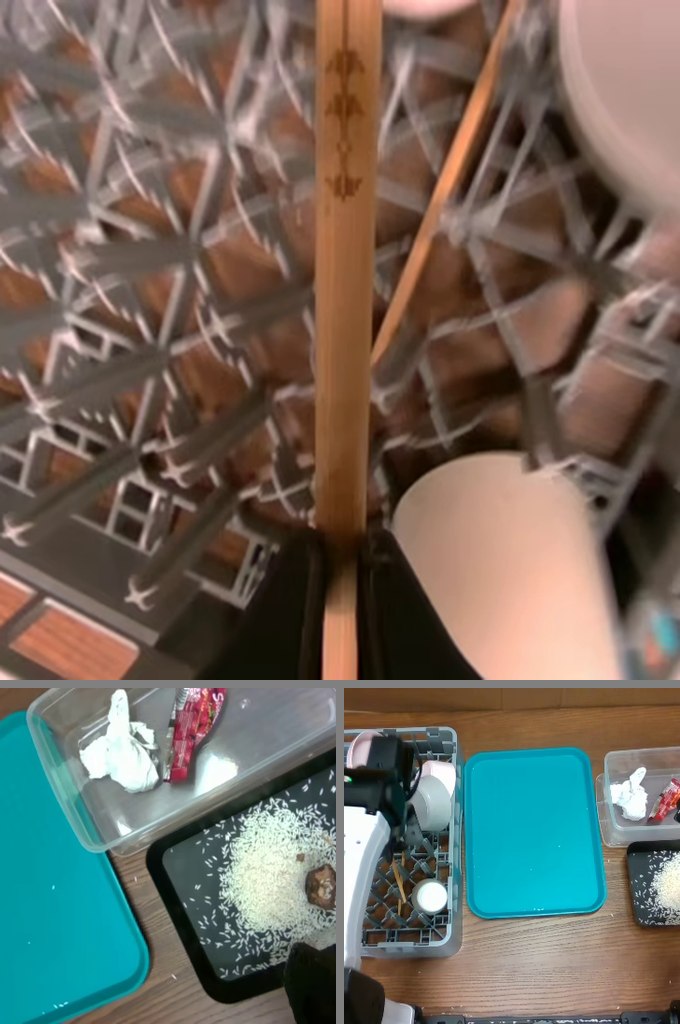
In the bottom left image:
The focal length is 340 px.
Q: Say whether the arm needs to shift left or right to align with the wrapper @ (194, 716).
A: Right.
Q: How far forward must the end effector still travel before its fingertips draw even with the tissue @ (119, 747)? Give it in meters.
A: 0.327m ahead.
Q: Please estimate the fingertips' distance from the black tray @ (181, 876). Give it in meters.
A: I'd put it at 0.310m.
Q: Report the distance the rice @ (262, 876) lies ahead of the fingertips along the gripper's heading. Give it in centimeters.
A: About 24.5cm along the axis.
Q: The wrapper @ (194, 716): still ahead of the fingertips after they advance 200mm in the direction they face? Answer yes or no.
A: yes
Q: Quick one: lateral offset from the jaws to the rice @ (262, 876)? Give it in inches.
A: About 5.9in right, I think.
